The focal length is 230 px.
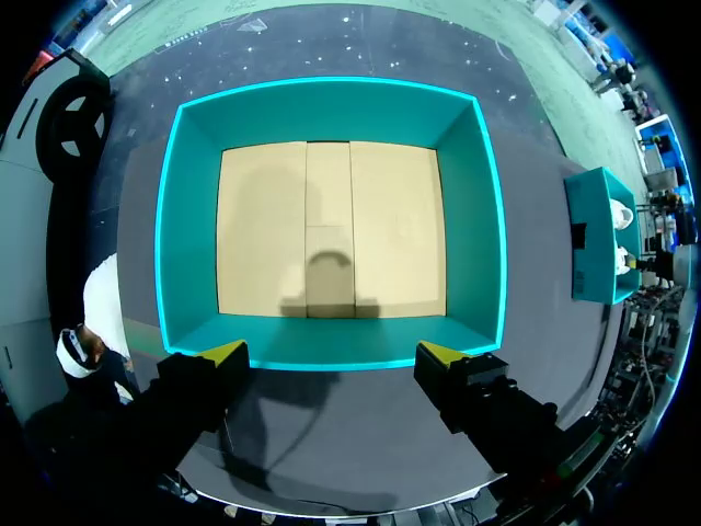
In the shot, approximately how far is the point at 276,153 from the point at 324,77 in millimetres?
155

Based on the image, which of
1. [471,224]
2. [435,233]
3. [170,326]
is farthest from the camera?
[435,233]

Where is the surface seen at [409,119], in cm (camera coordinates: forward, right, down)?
(26.0, 8.9, -19.1)

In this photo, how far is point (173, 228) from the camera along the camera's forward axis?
21.4cm

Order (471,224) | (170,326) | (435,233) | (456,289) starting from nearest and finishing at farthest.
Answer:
1. (170,326)
2. (471,224)
3. (456,289)
4. (435,233)

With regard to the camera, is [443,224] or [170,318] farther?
[443,224]

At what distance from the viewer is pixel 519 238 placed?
342 mm

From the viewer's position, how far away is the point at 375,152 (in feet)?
1.068

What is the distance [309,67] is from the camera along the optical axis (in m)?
0.322

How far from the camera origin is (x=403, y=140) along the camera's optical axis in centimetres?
31.6

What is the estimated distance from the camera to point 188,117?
0.205 meters

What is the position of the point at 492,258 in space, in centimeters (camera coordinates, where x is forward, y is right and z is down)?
(21.5, 16.3, -0.4)

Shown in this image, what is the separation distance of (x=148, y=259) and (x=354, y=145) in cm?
41.7

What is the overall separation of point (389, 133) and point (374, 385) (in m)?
0.390

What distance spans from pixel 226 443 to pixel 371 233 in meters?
0.508

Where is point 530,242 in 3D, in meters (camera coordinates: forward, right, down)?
(0.343, 0.368, -0.038)

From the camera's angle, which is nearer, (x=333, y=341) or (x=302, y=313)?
(x=333, y=341)

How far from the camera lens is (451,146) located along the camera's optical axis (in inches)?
10.84

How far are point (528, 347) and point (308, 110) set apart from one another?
1.908ft

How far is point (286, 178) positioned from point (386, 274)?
20.4 centimetres

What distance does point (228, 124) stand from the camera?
0.249 meters

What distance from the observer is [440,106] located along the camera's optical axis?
223mm
